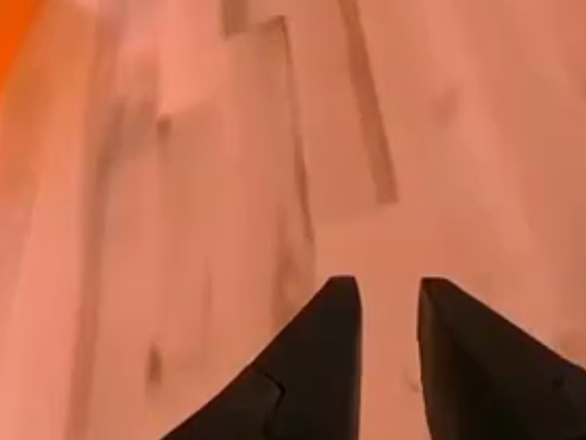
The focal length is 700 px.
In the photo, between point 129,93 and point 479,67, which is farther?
point 129,93

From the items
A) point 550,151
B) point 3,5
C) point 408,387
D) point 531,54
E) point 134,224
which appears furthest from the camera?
point 3,5

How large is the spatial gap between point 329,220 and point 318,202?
1.2 cm

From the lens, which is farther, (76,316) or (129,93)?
(129,93)

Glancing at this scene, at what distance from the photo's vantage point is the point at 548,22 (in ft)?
1.038

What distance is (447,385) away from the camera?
0.087 m

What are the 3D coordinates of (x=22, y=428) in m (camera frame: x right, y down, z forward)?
(-0.127, 0.098, 0.337)

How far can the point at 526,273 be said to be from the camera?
0.859ft

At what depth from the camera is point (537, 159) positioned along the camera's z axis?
0.283m

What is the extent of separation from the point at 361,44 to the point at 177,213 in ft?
0.433

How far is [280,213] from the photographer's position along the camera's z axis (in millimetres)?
332

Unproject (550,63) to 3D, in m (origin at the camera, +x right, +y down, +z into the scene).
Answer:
(0.116, -0.071, 0.304)

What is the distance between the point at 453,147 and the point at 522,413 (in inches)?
9.86

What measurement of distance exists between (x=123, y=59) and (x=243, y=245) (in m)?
0.195

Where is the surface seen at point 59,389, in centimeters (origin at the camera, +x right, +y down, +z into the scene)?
(-11.1, 8.0, 33.9)

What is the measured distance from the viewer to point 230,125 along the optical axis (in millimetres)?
379

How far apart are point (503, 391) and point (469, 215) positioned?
224 millimetres

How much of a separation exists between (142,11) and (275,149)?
188 mm

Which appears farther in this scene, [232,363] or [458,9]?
[458,9]

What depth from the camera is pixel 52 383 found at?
0.344 m

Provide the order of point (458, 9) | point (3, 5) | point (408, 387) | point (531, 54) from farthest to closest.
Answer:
point (3, 5), point (458, 9), point (531, 54), point (408, 387)

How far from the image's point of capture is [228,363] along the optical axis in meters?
0.303

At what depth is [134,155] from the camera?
0.402 meters
